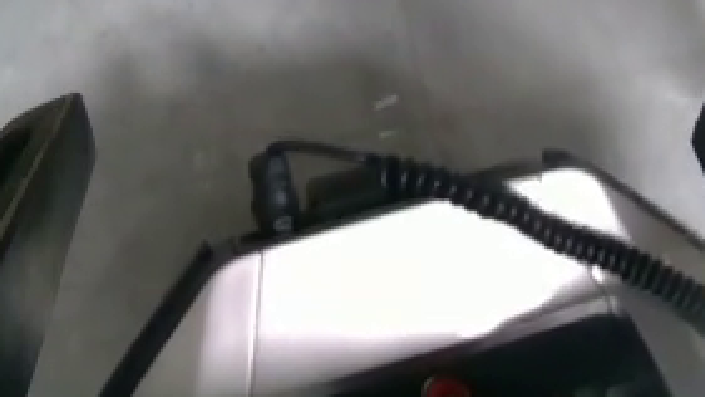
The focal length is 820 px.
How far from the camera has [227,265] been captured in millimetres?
466

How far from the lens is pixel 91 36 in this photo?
64.9 cm

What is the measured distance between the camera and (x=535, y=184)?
0.499 metres

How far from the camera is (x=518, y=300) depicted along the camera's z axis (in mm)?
508

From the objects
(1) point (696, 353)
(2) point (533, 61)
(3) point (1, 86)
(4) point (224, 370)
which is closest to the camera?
(4) point (224, 370)

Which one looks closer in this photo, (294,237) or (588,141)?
(294,237)

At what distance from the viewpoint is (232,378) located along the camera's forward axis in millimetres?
471

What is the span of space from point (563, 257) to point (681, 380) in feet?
0.401

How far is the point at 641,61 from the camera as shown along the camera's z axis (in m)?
0.762

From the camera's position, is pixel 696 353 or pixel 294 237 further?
pixel 696 353

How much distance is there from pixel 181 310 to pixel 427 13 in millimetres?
370

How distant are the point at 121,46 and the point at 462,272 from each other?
34.4 cm

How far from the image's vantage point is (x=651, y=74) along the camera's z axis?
2.514ft

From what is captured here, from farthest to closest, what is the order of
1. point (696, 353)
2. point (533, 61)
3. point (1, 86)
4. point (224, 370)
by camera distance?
point (533, 61) → point (1, 86) → point (696, 353) → point (224, 370)

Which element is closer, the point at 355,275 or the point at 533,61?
the point at 355,275

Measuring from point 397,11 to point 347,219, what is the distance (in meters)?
0.284

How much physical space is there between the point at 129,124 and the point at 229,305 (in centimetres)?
25.7

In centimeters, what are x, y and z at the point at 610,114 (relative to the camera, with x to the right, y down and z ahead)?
(23.7, -7.8, 76.2)

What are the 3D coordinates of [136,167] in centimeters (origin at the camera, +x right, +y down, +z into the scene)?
(-18.1, -2.6, 66.9)

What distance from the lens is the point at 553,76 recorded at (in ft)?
2.441

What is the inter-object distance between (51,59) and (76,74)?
0.074ft

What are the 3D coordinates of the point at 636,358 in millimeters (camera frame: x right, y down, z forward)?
(181, 103, 534)

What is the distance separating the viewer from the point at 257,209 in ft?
1.628
